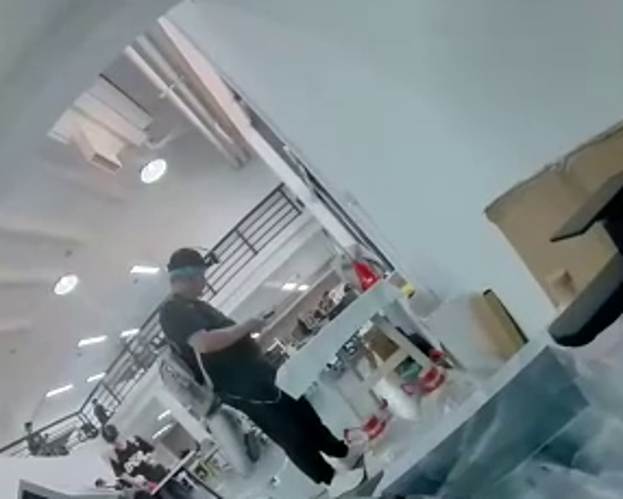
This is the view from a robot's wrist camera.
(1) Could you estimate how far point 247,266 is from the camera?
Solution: About 6797 mm.
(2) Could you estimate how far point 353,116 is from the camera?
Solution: About 1062 mm.
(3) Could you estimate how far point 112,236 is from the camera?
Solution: About 5993 mm.
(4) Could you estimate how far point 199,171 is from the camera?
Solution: About 6470 mm.
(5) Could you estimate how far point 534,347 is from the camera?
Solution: About 401 mm.
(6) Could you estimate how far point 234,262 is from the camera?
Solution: About 6862 mm.
